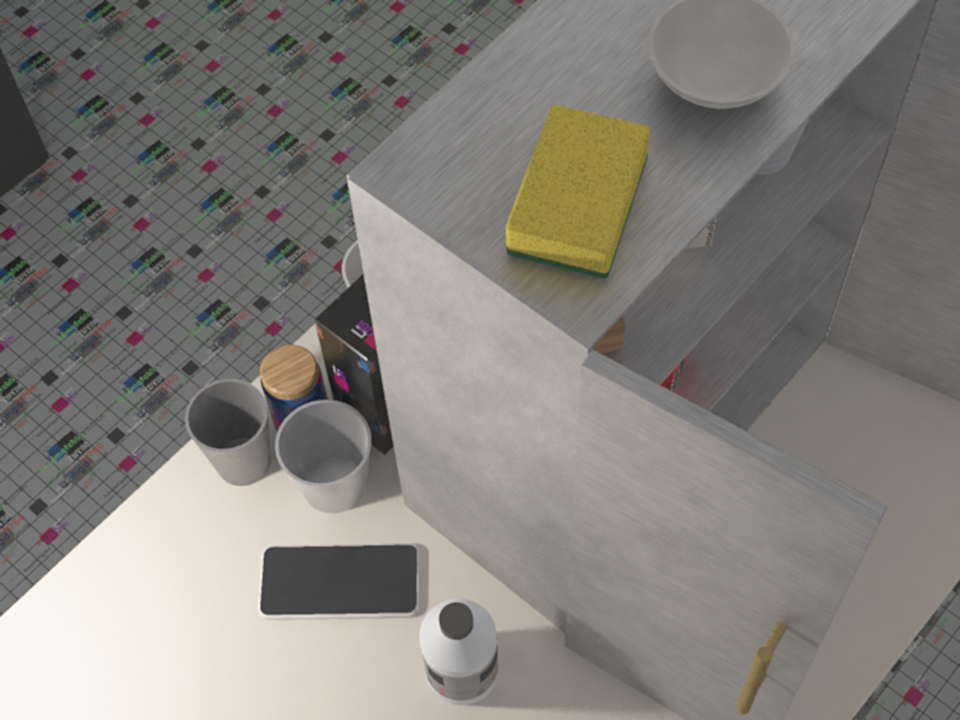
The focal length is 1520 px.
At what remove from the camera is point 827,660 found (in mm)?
1426

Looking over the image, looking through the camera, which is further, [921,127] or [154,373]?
[154,373]

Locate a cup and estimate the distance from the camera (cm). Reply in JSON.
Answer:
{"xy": [326, 454], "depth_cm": 153.8}

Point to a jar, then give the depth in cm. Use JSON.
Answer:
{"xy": [290, 381], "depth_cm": 147.0}

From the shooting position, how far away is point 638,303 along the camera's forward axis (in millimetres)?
1201

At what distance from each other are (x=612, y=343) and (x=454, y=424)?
0.160 metres

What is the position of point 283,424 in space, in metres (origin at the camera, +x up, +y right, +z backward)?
(-0.062, -0.189, -1.462)

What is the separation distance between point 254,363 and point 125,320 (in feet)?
0.834

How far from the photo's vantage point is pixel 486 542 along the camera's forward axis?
141.6cm

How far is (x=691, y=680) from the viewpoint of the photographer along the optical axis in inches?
51.54

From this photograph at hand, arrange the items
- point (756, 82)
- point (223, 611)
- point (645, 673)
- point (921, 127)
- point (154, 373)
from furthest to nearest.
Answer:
point (154, 373)
point (223, 611)
point (645, 673)
point (921, 127)
point (756, 82)

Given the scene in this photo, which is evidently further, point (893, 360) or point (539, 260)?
point (893, 360)

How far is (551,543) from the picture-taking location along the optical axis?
1.290 metres

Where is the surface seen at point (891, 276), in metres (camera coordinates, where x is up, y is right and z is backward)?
(0.079, 0.391, -1.447)

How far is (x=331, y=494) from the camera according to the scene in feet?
4.776

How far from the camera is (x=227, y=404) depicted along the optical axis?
1507 millimetres

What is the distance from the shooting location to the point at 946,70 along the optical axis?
120.2cm

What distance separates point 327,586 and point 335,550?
0.124 ft

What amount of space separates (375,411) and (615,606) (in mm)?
326
